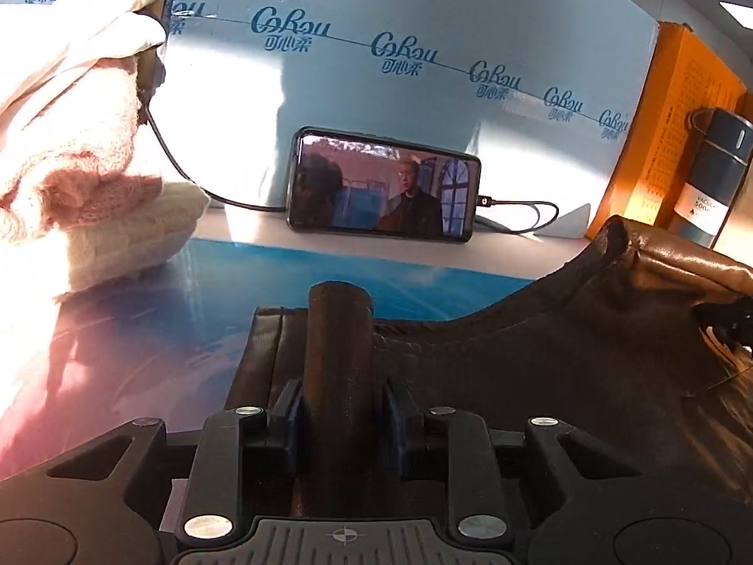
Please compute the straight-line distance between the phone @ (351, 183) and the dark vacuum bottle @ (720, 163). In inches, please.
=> 17.0 inches
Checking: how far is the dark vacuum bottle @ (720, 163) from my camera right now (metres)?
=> 0.399 metres
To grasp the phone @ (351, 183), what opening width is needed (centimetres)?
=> 7.4 centimetres
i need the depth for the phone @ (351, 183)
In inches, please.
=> 13.5 inches
